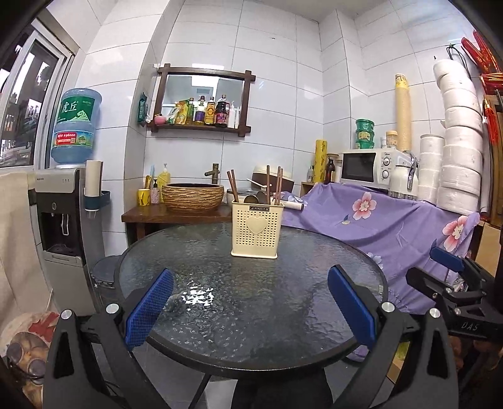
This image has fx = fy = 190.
> how wide the cream utensil holder is?
131 mm.
> The purple floral cloth and the cream utensil holder: which is further from the camera?
The purple floral cloth.
> Find the distance between the woven basin and the camera.
984 mm.
> Estimate the real-world distance between the woven basin @ (192, 196) and the white microwave @ (366, 168).
1053 mm.
